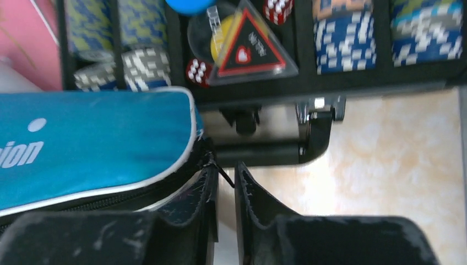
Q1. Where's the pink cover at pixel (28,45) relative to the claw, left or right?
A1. Going by the photo, left.

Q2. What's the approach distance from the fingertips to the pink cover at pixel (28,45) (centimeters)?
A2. About 16.3 centimeters.

